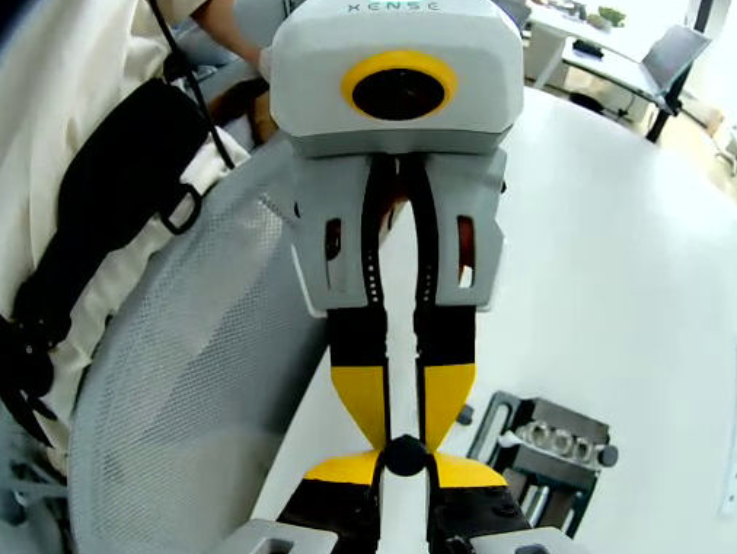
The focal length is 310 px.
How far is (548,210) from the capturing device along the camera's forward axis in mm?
354

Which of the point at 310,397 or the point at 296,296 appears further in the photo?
the point at 296,296

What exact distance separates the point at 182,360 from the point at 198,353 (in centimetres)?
1.7

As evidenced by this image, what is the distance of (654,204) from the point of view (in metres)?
0.35

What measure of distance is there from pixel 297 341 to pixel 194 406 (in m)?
0.13

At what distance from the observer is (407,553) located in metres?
0.19

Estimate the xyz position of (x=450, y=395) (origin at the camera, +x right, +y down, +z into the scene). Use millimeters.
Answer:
(32, 46, 112)

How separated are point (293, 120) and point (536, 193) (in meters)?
0.39

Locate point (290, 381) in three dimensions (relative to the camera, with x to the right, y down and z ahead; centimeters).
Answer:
(-8.4, 10.8, 30.7)

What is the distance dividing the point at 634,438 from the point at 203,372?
43.6cm

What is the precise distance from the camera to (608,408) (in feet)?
0.73

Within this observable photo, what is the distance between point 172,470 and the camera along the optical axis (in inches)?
7.66

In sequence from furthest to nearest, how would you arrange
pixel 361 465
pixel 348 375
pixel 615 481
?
pixel 615 481 → pixel 348 375 → pixel 361 465

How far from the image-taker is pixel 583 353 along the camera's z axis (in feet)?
0.84

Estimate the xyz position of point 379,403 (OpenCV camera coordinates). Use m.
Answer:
(0.004, 0.050, 0.116)

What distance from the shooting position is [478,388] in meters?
0.26

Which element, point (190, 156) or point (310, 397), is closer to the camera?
point (190, 156)

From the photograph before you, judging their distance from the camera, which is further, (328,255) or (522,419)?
(522,419)

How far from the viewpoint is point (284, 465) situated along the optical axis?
243 mm

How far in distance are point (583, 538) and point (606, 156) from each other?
1.933 ft

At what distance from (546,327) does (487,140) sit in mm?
255

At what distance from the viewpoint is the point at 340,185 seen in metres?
0.11

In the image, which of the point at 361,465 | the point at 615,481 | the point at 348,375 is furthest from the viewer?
the point at 615,481
